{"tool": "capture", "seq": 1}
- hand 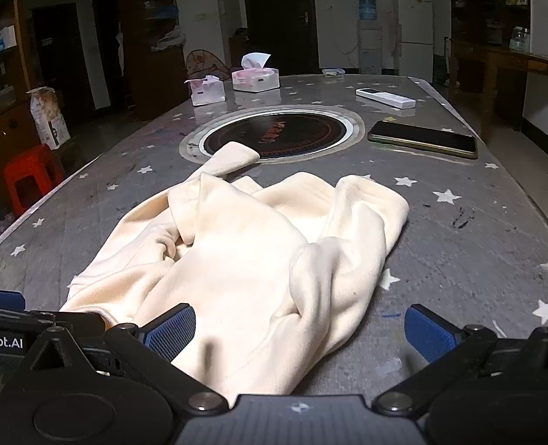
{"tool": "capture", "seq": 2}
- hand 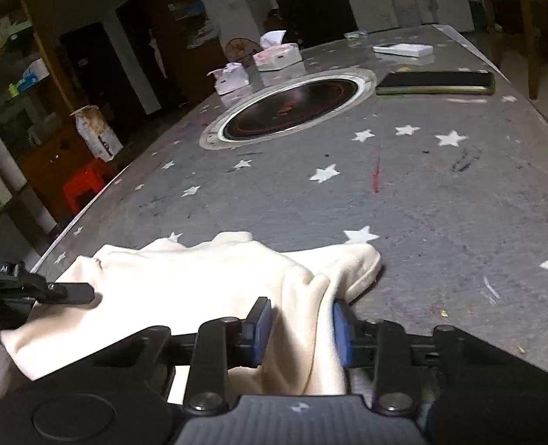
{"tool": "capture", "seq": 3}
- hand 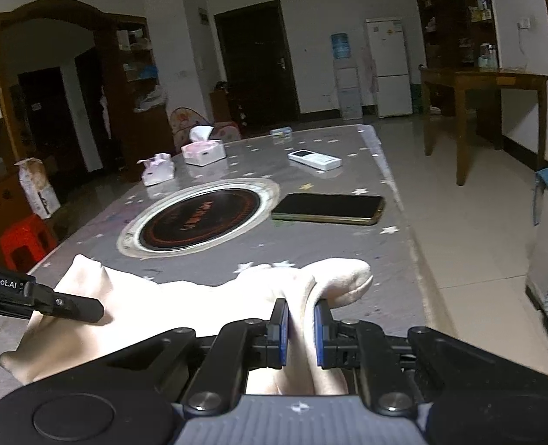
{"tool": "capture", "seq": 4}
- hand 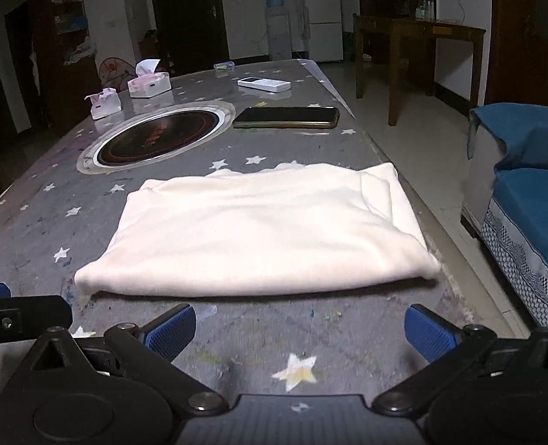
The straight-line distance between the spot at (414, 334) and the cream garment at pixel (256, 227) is 16.1 cm.
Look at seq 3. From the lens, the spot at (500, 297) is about 104.6 cm away.
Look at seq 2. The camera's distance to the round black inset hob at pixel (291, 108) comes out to 51.1 cm.
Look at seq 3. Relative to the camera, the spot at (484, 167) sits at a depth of 217.2 cm.
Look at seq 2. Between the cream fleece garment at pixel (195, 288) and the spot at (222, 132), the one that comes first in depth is the cream fleece garment at pixel (195, 288).
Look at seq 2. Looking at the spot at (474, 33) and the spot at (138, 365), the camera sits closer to the spot at (138, 365).
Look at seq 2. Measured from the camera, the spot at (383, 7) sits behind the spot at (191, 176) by 331.0 cm.
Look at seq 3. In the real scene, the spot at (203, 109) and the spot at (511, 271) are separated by 404.6 cm, point to point.
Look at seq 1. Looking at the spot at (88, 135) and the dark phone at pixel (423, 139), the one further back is the spot at (88, 135).
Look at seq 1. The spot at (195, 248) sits 25.6 cm from the camera.
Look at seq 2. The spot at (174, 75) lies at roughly 372.2 cm from the camera.
